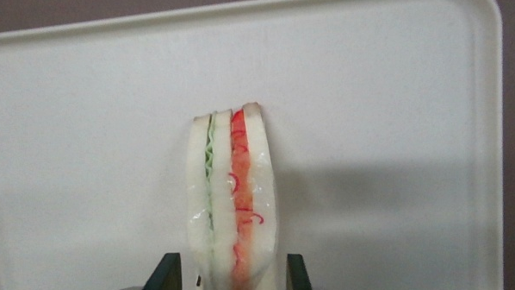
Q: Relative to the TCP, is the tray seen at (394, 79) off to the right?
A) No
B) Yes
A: B)
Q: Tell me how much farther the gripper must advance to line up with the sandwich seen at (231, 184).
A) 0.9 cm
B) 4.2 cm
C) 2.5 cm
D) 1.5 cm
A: C)
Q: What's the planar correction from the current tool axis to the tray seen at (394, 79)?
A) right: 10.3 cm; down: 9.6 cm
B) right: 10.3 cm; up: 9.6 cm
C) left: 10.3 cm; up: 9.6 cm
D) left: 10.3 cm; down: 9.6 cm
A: B)
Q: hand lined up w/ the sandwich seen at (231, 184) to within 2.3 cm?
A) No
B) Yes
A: A)
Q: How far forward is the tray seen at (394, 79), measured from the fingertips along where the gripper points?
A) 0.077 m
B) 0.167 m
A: A)
